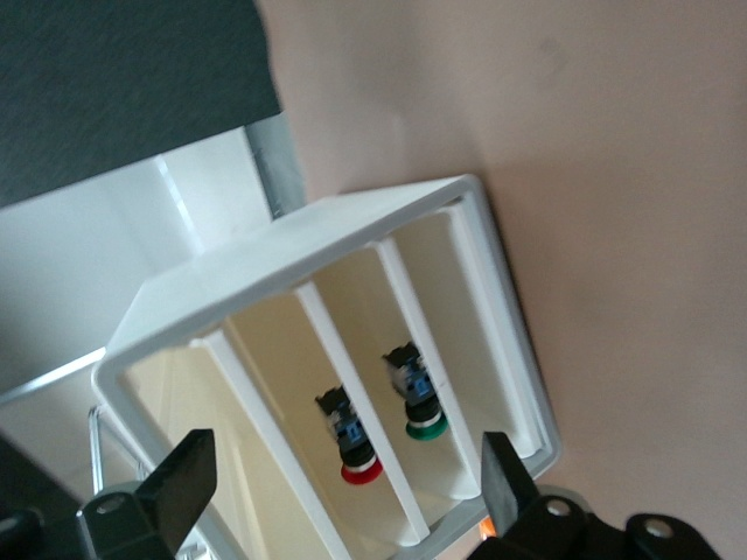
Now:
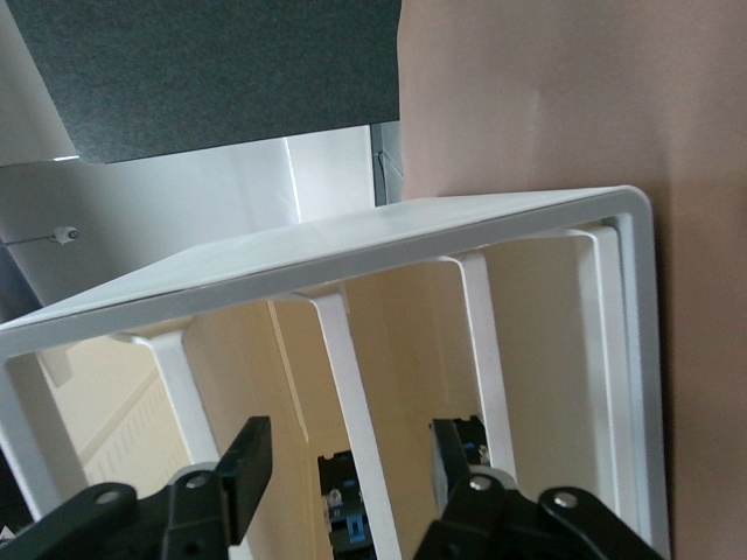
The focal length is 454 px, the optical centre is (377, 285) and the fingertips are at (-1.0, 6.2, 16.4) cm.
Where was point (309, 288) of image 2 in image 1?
[291, 284]
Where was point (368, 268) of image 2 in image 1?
[324, 262]
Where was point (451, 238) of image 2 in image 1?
[371, 230]
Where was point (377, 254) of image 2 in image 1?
[328, 252]
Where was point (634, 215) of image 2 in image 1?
[473, 191]
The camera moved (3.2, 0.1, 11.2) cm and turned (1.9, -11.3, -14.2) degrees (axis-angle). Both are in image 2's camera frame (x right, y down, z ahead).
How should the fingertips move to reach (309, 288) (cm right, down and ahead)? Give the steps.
Same point in image 1: (291, 284)
Lens distortion: small
With the camera's turn undone = (291, 284) rotated by (-1.9, 11.3, 14.2) degrees = (382, 289)
Disparity in x = 382 - 309 = 73 px
Pixels from centre = 382 - 377 = 5 px
Depth = (focal length · move right - pixels from centre · move ahead) / disparity = (454 · 3.2 - 5 · 11.2) / 73 = (1452.8 - 56) / 73 = 1396.8 / 73 = 19.1 cm
Right of the camera = (x - centre x) · depth / focal length = (309 - 377) · 19.1 / 454 = -2.9 cm
Down from the camera = (y - centre y) · depth / focal length = (288 - 285) · 19.1 / 454 = 0.1 cm
Offset = (right, down, depth) - fingertips = (-2.9, 0.1, 19.1) - (-1.0, 6.2, 16.4) = (-1.9, -6.1, 2.7) cm
Is that point where the fingertips would close? no
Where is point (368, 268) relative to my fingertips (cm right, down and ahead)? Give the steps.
Same point in image 1: (324, 262)
Lens distortion: small
With the camera's turn undone = (324, 262) rotated by (-1.9, 11.3, 14.2) degrees = (418, 276)
Disparity in x = 418 - 368 = 50 px
Pixels from centre = 418 - 377 = 41 px
Depth = (focal length · move right - pixels from centre · move ahead) / disparity = (454 · 3.2 - 41 · 11.2) / 50 = (1452.8 - 459.2) / 50 = 993.6 / 50 = 19.9 cm
Right of the camera = (x - centre x) · depth / focal length = (368 - 377) · 19.9 / 454 = -0.4 cm
Down from the camera = (y - centre y) · depth / focal length = (268 - 285) · 19.9 / 454 = -0.7 cm
Offset = (right, down, depth) - fingertips = (-0.4, -0.7, 19.9) - (-1.0, 6.2, 16.4) = (0.6, -6.9, 3.5) cm
Is that point where the fingertips would close? no
